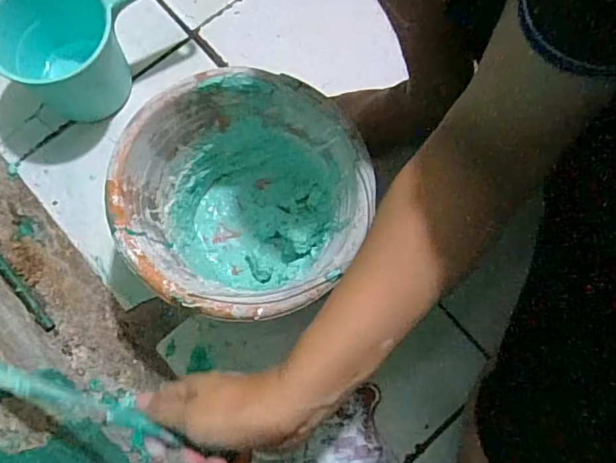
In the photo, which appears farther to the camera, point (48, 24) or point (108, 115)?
point (108, 115)

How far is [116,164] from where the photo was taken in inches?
19.86

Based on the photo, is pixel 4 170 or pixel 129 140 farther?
pixel 4 170

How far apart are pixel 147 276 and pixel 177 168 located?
0.529 ft

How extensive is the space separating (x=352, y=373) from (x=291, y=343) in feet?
0.91

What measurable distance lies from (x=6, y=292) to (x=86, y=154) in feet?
0.65

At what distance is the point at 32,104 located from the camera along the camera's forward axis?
2.265 ft

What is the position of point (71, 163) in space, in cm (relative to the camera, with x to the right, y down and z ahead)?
(-31.2, -9.0, 68.2)

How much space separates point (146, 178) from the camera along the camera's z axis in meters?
0.55

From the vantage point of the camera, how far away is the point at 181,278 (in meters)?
0.51

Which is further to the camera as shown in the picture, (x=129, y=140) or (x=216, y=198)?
(x=216, y=198)

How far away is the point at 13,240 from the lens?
2.157ft

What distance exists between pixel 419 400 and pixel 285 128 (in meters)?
0.36

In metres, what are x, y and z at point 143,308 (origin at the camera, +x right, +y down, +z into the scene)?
(-0.206, 0.096, 0.647)

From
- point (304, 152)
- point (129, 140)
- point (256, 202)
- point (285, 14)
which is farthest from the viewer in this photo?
point (285, 14)

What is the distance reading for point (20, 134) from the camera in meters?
0.69

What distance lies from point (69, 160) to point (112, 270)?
0.16 metres

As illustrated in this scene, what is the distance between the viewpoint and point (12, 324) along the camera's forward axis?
1.875 feet

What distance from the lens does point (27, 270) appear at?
2.124 ft

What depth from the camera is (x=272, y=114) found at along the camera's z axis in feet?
1.88

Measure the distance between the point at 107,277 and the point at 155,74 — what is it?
28.4cm

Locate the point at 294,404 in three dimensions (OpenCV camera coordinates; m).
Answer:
(-0.009, 0.119, 0.356)

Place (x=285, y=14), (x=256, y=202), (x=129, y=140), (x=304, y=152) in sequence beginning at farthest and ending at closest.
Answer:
(x=285, y=14) → (x=256, y=202) → (x=304, y=152) → (x=129, y=140)
